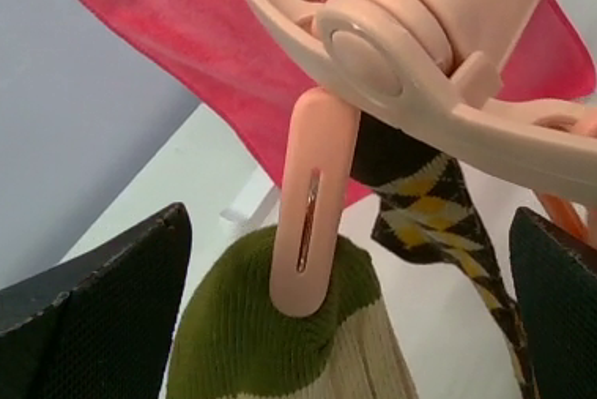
If the clip seen at (323,120) were exchanged with the argyle sock seen at (429,223), would the clip seen at (323,120) have to travel leftward in the camera's view?
No.
To crop this photo so the argyle sock seen at (429,223) stays in but the clip seen at (323,120) is cut off, which side should I trim from, left or right?
Left.
Starting at the camera, which would the arm touch after the longer straight move, the clip seen at (323,120) or the argyle sock seen at (429,223)?
The argyle sock.
